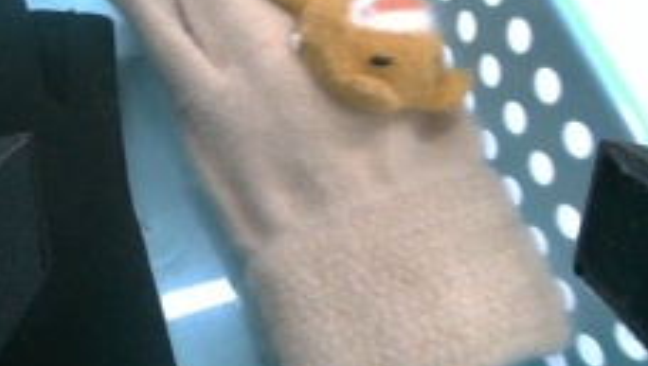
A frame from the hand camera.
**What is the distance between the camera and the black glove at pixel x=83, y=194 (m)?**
around 0.160 m

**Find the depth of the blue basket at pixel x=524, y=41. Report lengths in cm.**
around 15.7 cm

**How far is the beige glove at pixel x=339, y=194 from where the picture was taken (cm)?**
around 16.0 cm

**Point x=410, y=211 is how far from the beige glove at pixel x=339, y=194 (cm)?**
around 1.9 cm

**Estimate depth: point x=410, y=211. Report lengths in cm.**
around 16.0 cm

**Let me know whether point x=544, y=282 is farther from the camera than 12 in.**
no

